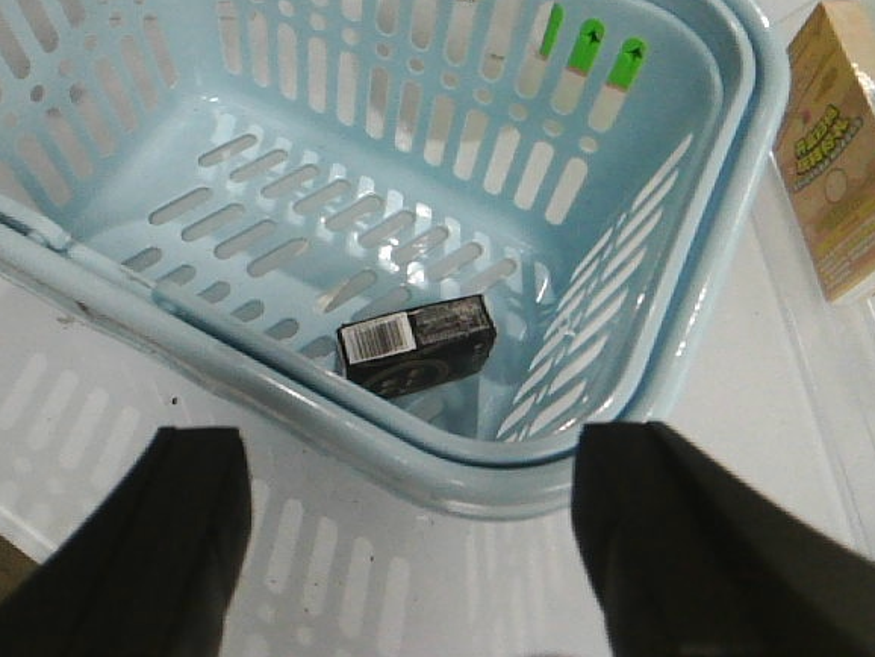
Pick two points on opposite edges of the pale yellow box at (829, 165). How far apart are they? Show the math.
Actual size ≈ 16.9 cm
Opposite edges: (829, 0), (829, 298)
Apparent size = 298 − 0 = 298 px
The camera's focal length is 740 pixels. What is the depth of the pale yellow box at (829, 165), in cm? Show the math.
Distance = focal length × actual size ÷ apparent size = 740 × 16.9 ÷ 298 = 42.0 cm
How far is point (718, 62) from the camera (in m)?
0.282
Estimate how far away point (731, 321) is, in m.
0.425
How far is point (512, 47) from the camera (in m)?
0.338
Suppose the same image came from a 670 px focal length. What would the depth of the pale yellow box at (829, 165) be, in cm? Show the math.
Distance = focal length × actual size ÷ apparent size = 670 × 16.9 ÷ 298 = 38.0 cm
